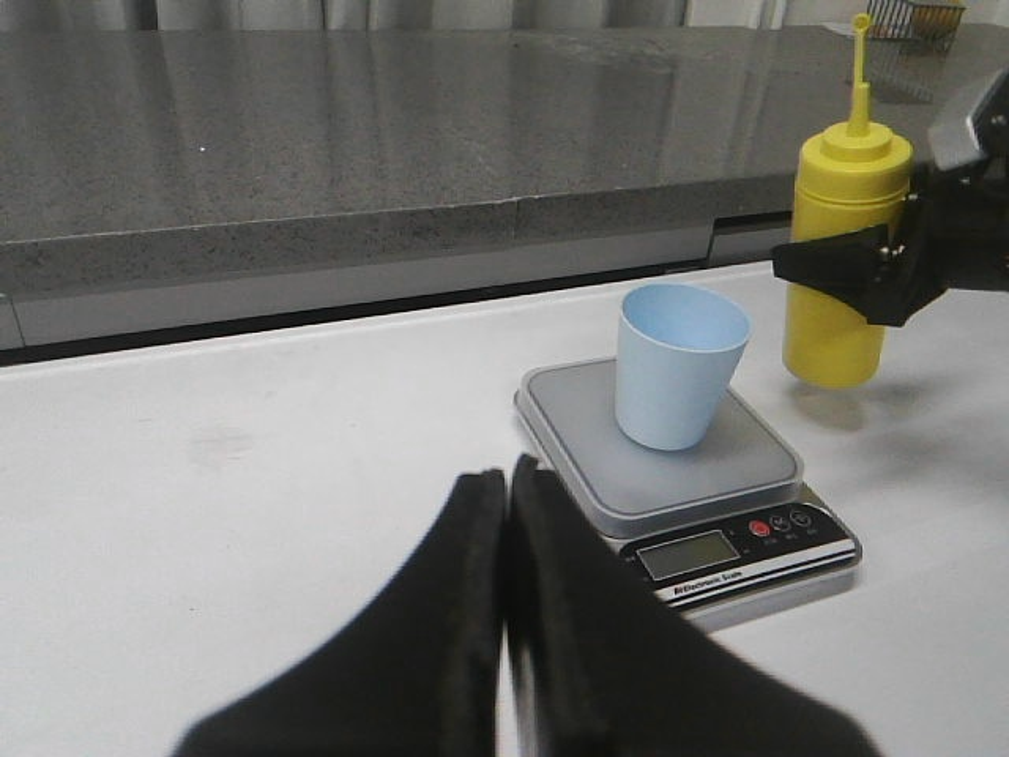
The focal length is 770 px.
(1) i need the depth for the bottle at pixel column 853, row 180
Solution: 43.6 cm
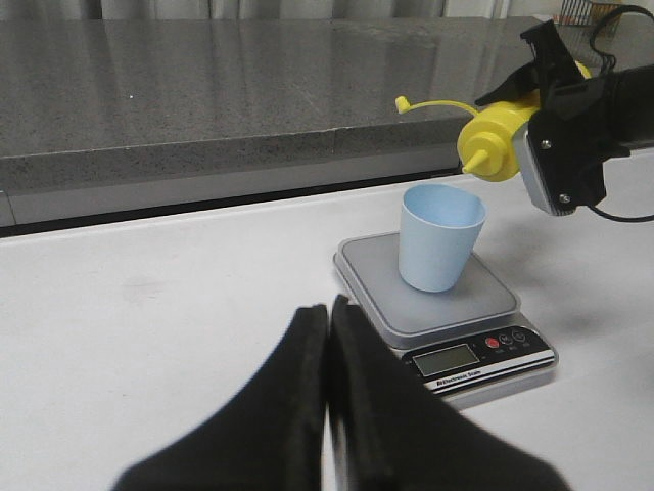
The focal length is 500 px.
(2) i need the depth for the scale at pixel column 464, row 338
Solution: 45.0 cm
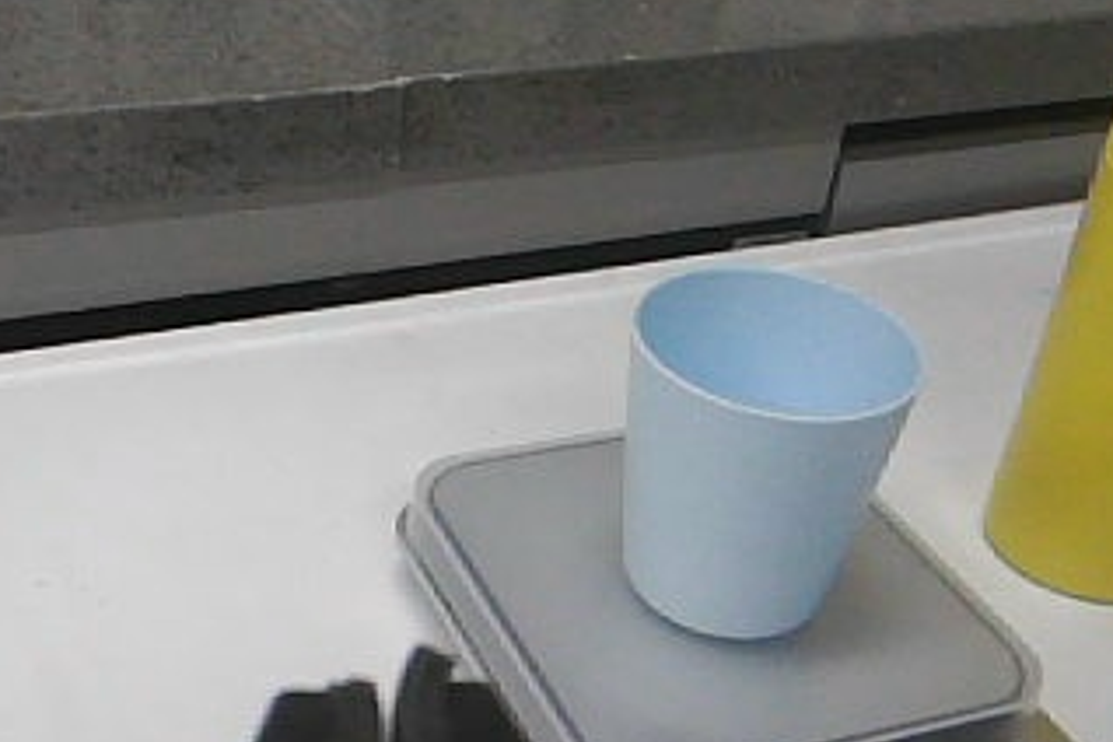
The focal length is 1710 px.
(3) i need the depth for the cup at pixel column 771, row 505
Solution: 43.8 cm
